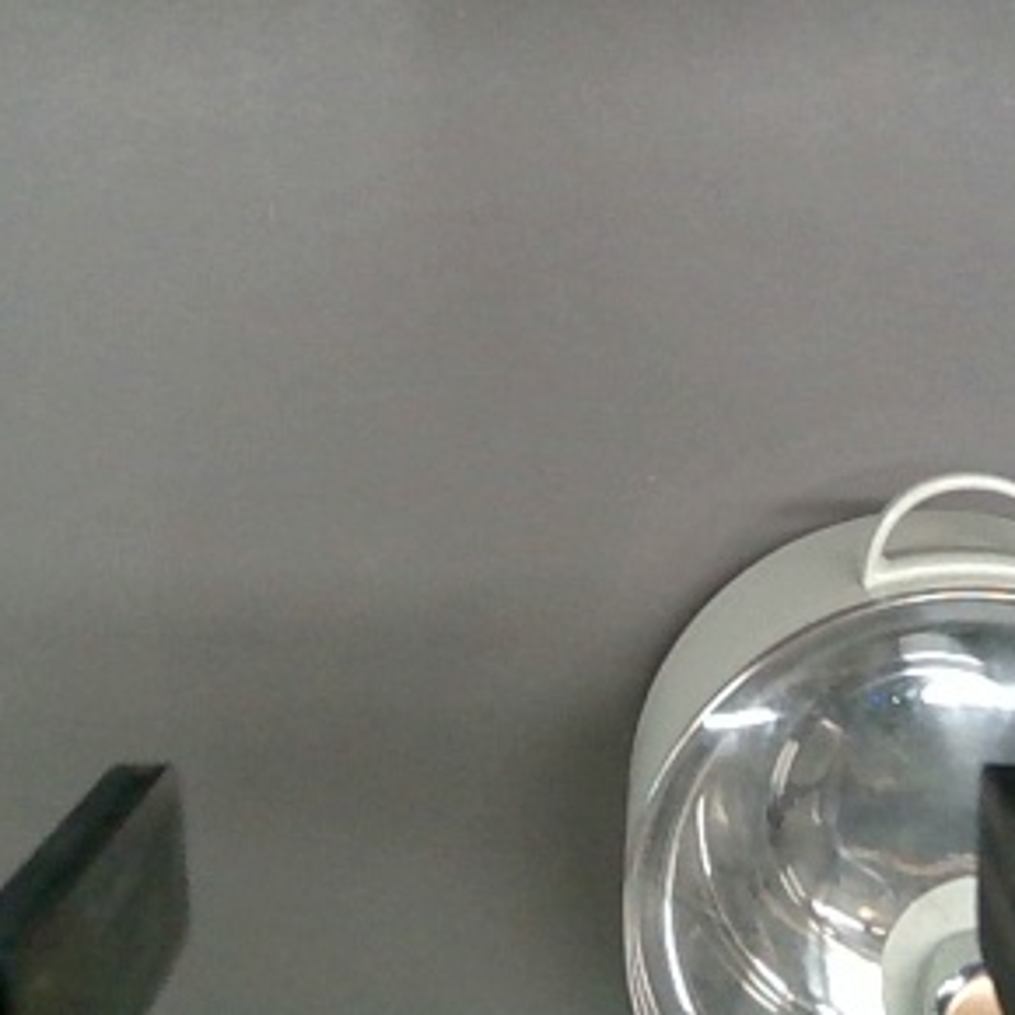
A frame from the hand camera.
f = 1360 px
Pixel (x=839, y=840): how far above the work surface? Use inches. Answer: 1.0 inches
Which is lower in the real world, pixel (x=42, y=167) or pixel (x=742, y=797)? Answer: pixel (x=42, y=167)
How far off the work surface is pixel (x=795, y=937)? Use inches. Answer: 1.6 inches
